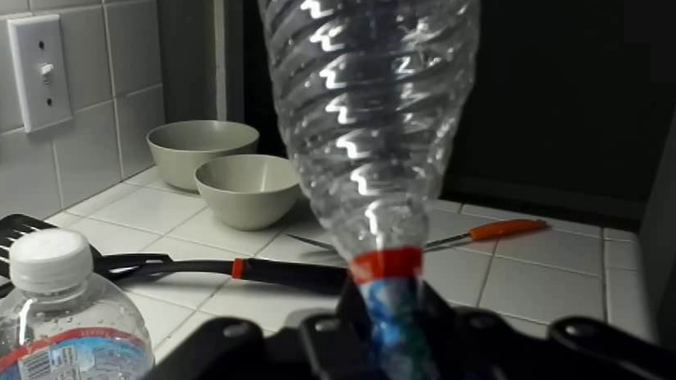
Find the distance between point (x=281, y=214) and the camera.
a: 1.516 meters
b: 3.262 meters
c: 0.705 meters
d: 0.328 meters
c
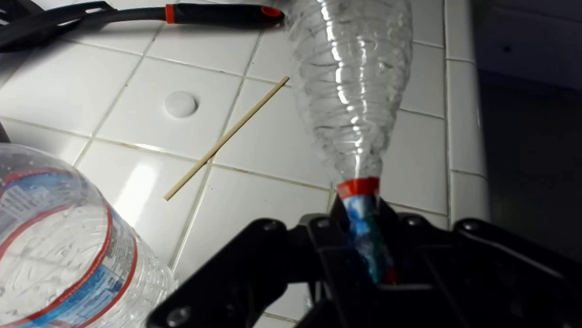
Find the distance between the white cap near (x=180, y=105) and the camera.
a: 0.170 meters
b: 0.360 meters
b
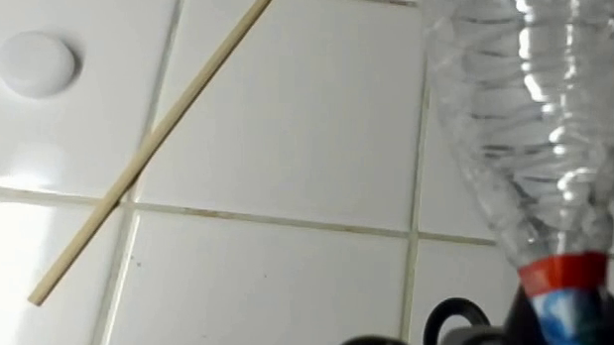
Find the distance between the stick near (x=158, y=134) and the camera.
a: 0.321 meters
b: 0.174 meters
a
